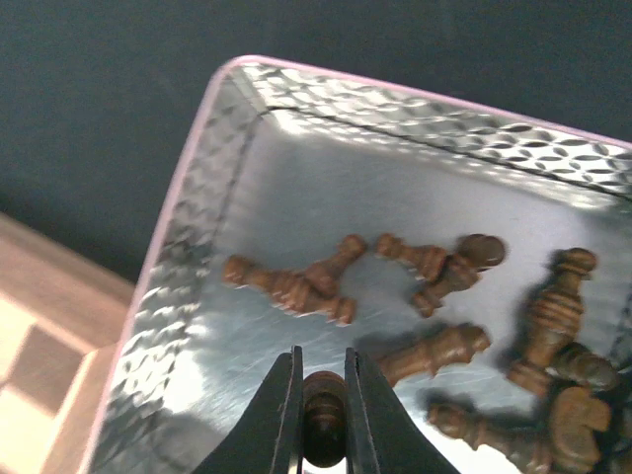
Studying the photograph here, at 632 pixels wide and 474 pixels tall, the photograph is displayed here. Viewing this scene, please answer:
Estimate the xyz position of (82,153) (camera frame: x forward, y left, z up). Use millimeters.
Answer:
(200, 120, 44)

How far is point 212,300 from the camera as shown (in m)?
0.178

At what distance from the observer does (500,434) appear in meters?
0.143

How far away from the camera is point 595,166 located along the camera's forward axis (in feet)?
0.442

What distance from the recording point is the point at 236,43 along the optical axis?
0.628ft

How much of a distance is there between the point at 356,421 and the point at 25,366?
0.561 ft

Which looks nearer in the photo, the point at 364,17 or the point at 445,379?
the point at 445,379

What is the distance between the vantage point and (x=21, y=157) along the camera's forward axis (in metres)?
0.207

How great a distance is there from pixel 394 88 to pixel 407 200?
0.180 feet

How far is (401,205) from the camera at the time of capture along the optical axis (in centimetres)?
16.8

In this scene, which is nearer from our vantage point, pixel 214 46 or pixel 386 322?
pixel 386 322

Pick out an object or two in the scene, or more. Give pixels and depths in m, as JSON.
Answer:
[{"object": "pink tray", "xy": [183, 297], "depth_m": 0.166}]

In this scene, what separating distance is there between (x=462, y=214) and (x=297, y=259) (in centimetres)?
7.3

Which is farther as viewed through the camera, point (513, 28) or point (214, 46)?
point (214, 46)

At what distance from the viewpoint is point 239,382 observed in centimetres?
17.3

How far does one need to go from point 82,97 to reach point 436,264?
198 mm

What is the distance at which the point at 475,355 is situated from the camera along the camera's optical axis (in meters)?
0.157

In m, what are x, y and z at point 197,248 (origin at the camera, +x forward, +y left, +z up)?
(0.165, 0.049, -0.004)
